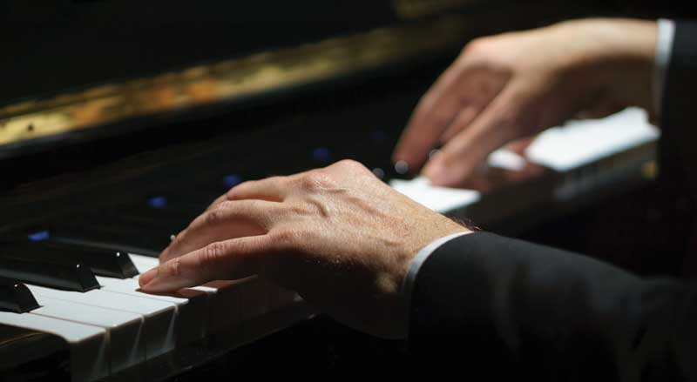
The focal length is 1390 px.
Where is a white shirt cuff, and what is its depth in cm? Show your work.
Location: (662, 59)
Endpoints: (656, 114), (667, 20)
Size in the image = √((667 − 656)² + (114 − 20)²) = 95 px
Actual size ≈ 6.5 cm
Depth = focal length × actual size ÷ size in the image = 1390 × 6.5 ÷ 95 = 95.1 cm
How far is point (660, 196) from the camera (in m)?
1.128
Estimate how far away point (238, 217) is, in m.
0.668
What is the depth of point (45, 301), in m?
0.644
